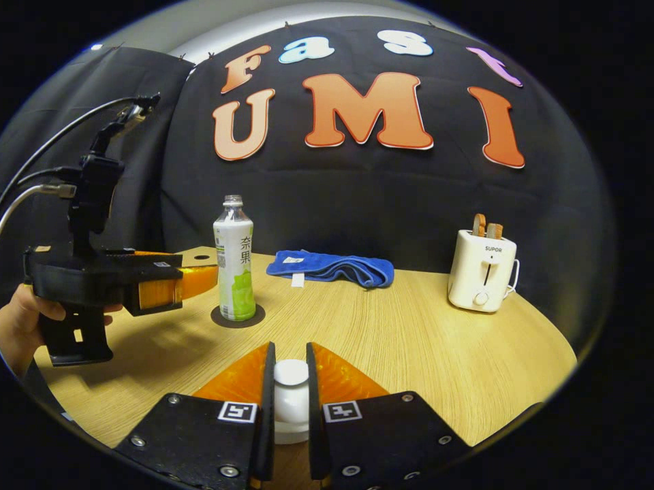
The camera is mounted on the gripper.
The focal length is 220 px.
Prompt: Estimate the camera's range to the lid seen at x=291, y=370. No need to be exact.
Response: 11 centimeters

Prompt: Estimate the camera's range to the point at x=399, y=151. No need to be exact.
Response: 48 centimeters

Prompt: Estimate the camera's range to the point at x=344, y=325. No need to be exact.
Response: 31 centimeters

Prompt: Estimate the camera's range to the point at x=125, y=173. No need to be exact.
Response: 54 centimeters

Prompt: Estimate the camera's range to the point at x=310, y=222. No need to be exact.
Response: 62 centimeters

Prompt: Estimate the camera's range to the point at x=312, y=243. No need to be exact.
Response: 64 centimeters

